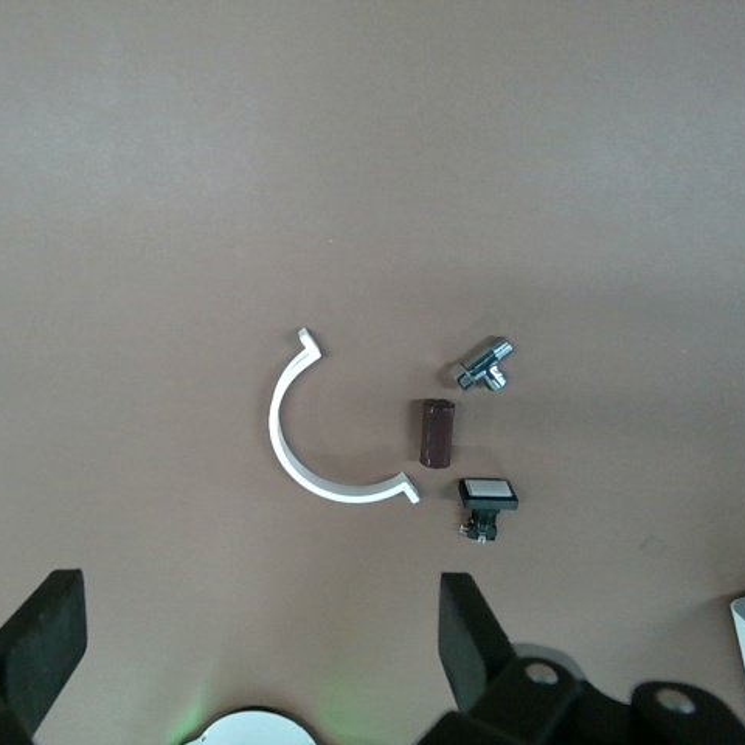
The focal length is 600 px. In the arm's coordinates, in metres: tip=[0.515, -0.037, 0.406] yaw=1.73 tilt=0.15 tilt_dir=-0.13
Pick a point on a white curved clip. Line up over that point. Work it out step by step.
White curved clip: pixel (342, 492)
Spot straight below the gripper: (307, 345)
Offset right in the picture ≈ 0.031 m
Offset up in the picture ≈ -0.148 m
Picture right, in the arm's axes = (cos(yaw), sin(yaw)) = (cos(1.73), sin(1.73)) = (-0.159, 0.987)
Picture up, in the arm's axes = (-sin(yaw), cos(yaw)) = (-0.987, -0.159)
Move = offset right × picture right + offset up × picture up = 0.031 × (-0.159, 0.987) + (-0.148) × (-0.987, -0.159) = (0.141, 0.054) m
Goal = tip + move = (0.515, -0.037) + (0.141, 0.054) = (0.656, 0.017) m
Distance to move = √(0.141² + 0.054²) = 0.151 m
Lined up before the move (within 0.02 m)? 0.151 ≥ 0.02, so no
